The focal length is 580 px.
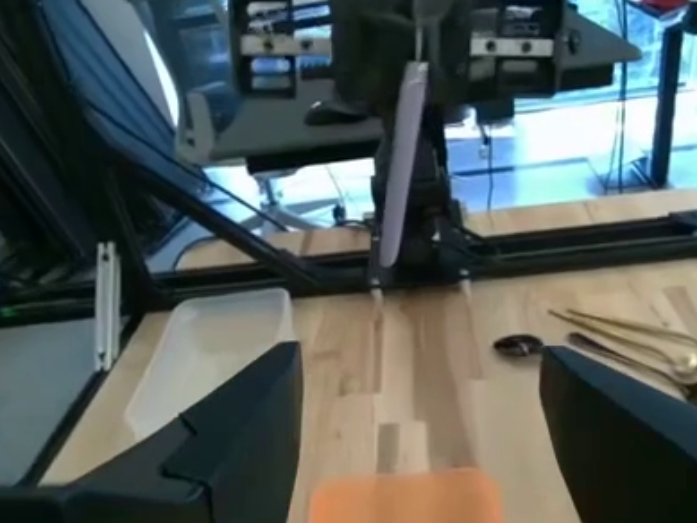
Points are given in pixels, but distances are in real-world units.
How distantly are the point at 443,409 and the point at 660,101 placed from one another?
92.14 inches

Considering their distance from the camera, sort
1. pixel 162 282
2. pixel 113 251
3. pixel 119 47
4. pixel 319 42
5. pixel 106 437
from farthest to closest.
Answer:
pixel 119 47
pixel 162 282
pixel 113 251
pixel 106 437
pixel 319 42

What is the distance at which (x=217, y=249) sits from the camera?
0.867 meters

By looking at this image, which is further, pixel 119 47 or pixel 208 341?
pixel 119 47

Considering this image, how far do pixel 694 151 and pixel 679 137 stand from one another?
20.2 cm

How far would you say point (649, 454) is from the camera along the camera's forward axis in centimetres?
7.0

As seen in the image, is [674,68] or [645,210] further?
[674,68]

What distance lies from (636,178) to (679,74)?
1.654 feet

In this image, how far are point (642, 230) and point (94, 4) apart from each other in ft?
10.521

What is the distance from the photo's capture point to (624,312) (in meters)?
0.602

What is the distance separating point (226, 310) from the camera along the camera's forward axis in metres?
0.650

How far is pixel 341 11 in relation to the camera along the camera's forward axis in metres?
0.296

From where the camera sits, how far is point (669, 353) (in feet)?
1.766

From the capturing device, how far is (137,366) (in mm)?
676

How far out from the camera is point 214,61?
7.374 feet

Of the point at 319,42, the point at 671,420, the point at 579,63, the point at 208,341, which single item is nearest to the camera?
the point at 671,420

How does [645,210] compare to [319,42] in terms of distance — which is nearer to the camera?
[319,42]

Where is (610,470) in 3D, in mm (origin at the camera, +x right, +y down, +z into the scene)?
(37, 29, 79)

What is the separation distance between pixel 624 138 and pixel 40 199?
9.287ft

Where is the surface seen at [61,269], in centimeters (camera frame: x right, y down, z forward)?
(-138.2, 4.0, 287.6)

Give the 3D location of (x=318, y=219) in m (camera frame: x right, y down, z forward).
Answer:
(-0.132, -0.189, 2.631)

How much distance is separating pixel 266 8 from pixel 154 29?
2.122 m

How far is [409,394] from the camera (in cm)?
55.8
